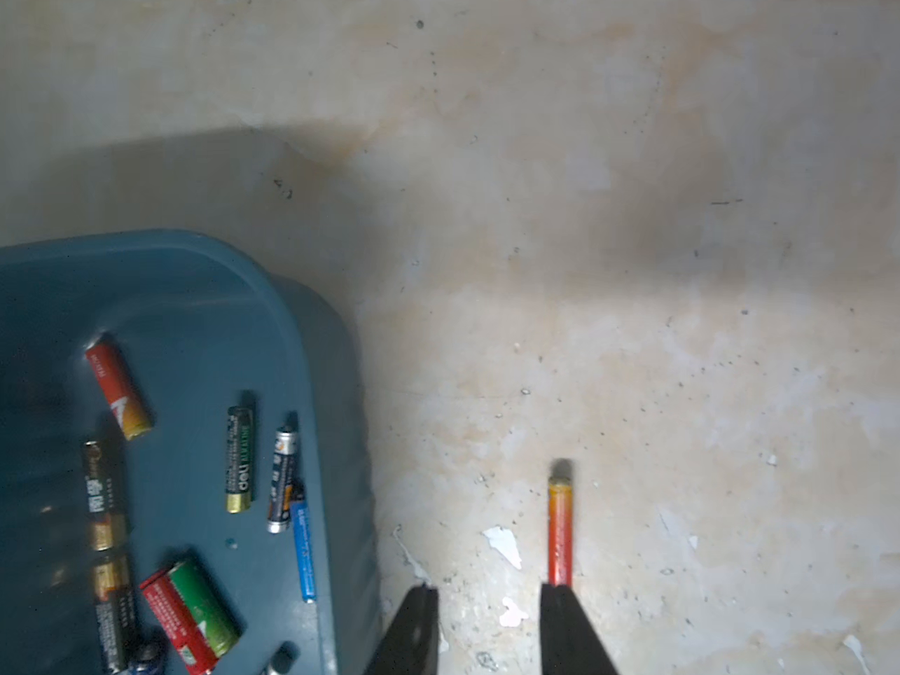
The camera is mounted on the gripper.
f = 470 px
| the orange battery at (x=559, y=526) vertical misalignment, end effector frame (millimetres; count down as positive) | 57 |
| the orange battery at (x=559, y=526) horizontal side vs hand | right |
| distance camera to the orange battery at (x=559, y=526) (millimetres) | 190 |
